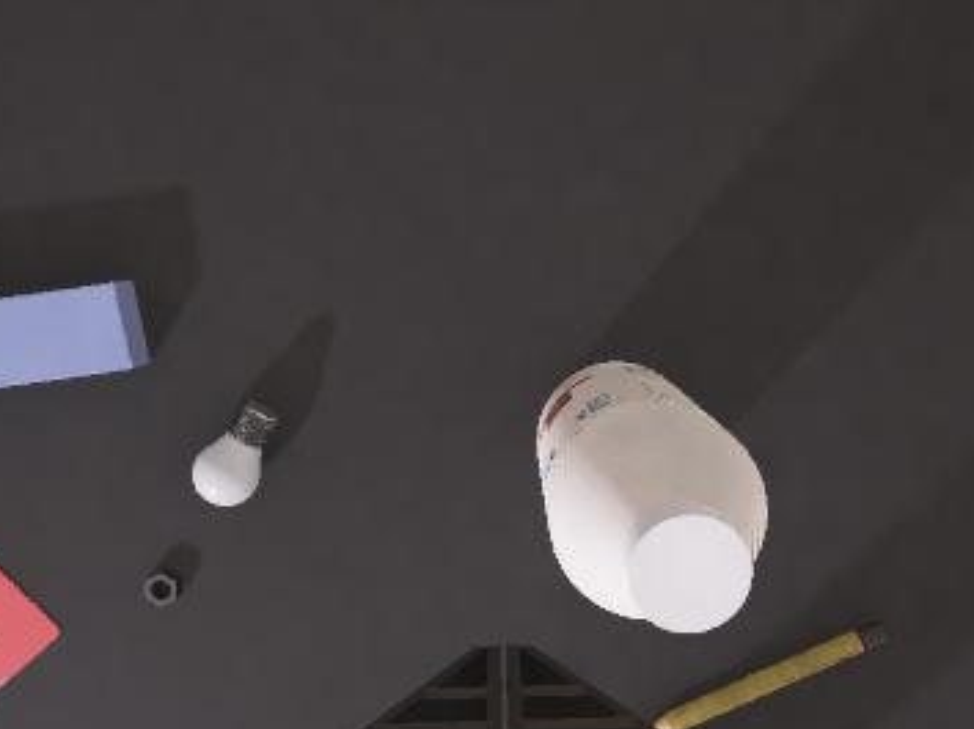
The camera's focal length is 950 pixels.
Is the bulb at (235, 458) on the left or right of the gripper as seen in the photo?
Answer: left
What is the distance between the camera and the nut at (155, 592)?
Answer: 15.6 inches
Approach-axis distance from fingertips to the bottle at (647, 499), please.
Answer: 4.7 inches
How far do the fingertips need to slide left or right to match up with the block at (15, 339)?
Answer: 7.1 inches to the left
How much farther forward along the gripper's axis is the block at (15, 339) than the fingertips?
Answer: 9.7 inches
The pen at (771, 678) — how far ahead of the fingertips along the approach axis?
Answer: 8.1 inches
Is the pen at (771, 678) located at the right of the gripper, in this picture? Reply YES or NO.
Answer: YES
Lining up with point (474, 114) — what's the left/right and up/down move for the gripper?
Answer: 0.2 inches to the left; 0.5 inches up
